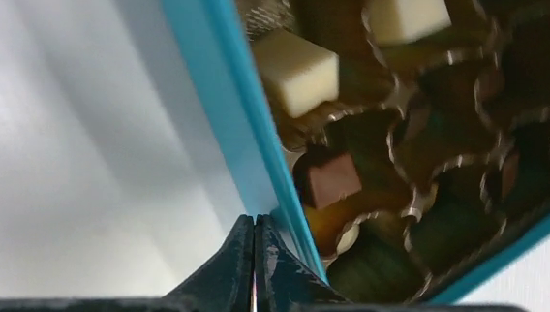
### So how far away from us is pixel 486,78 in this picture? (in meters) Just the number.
0.168

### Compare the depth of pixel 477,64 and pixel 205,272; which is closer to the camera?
pixel 205,272

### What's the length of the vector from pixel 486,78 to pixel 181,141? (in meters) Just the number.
0.121

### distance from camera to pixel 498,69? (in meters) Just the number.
0.170

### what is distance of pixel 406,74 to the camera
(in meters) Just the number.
0.151

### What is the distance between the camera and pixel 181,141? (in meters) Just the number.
0.158

